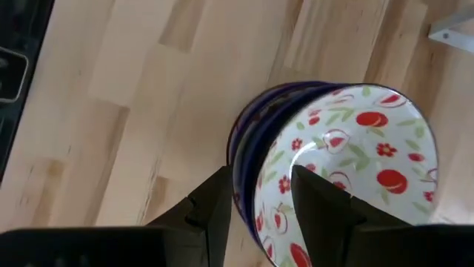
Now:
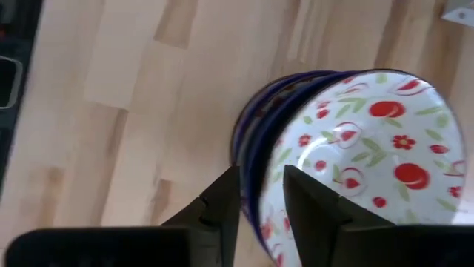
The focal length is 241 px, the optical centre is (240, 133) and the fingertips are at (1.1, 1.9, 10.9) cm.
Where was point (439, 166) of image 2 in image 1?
[416, 173]
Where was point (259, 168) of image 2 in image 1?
[254, 168]
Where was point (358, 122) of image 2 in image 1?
[346, 129]
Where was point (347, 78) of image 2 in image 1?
[337, 90]
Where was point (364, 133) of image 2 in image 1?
[351, 140]
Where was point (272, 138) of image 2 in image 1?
[268, 141]
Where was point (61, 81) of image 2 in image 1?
[67, 78]
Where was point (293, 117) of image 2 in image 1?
[287, 122]
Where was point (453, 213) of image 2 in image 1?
[428, 216]
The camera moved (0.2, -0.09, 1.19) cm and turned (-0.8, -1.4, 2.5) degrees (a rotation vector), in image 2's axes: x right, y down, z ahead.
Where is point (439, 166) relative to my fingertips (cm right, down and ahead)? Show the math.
In image 1: (416, 173)
Lens distortion: small
With the camera's turn undone = (416, 173) rotated by (0.8, 1.4, -2.5) degrees = (426, 162)
Parallax in x = 426 - 439 = -13 px
Pixels from centre = 426 - 240 = 186 px
Depth = (focal length * move right - pixels from centre * move ahead) / parallax = (241 * 0.2 - 186 * 1.19) / (-13) = (48.2 - 221.34) / (-13) = -173.14 / (-13) = 13.3 cm
Right of the camera = (x - centre x) * depth / focal length = (439 - 240) * 13.3 / 241 = 11.0 cm
Down from the camera = (y - centre y) * depth / focal length = (166 - 133) * 13.3 / 241 = 1.8 cm
Offset = (right, down, depth) - fingertips = (11.0, 1.8, 13.3) - (1.1, 1.9, 10.9) = (9.9, -0.1, 2.4) cm
If I closed now, would that point be between the fingertips? no
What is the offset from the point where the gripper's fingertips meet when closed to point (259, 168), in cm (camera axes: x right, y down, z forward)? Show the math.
In image 1: (254, 168)
Lens distortion: small
With the camera's turn undone = (254, 168) rotated by (0.8, 1.4, -2.5) degrees = (261, 164)
Parallax in y = 164 - 168 = -4 px, too small to triangulate
Depth by eye ≈ 11.1 cm
Right of the camera = (x - centre x) * depth / focal length = (259 - 240) * 11.1 / 241 = 0.9 cm
Down from the camera = (y - centre y) * depth / focal length = (168 - 133) * 11.1 / 241 = 1.6 cm
Offset = (right, down, depth) - fingertips = (0.9, 1.6, 11.1) - (1.1, 1.9, 10.9) = (-0.2, -0.3, 0.2) cm
If I closed now, would that point be between the fingertips? yes
